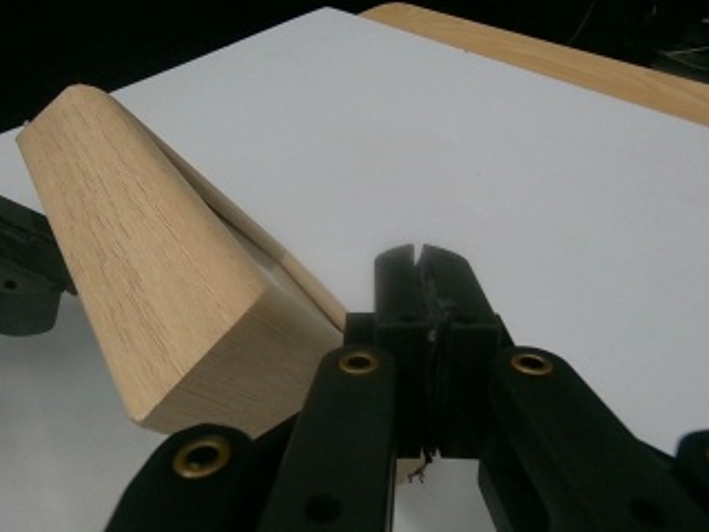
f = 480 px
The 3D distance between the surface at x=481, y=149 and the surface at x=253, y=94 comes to 8 inches.
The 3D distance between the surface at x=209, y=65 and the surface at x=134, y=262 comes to 16 inches.
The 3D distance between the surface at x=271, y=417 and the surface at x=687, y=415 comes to 7 inches.
